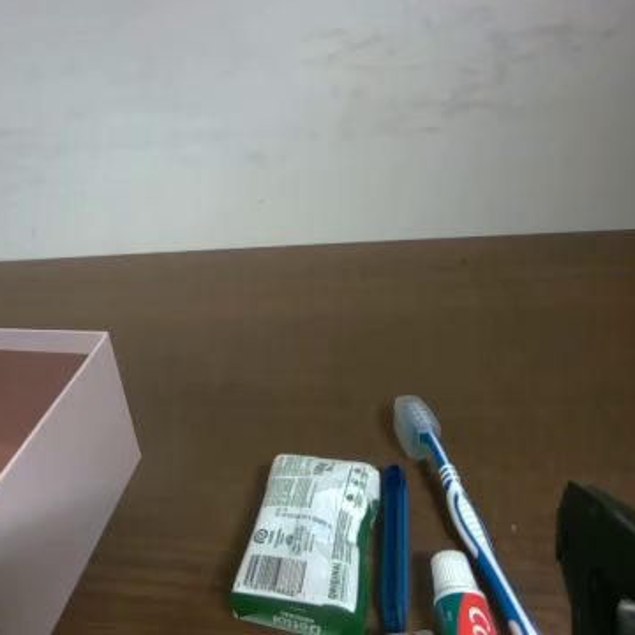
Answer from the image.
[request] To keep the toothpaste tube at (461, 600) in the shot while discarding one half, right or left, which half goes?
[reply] left
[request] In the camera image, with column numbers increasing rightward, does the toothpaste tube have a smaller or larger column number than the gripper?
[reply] larger
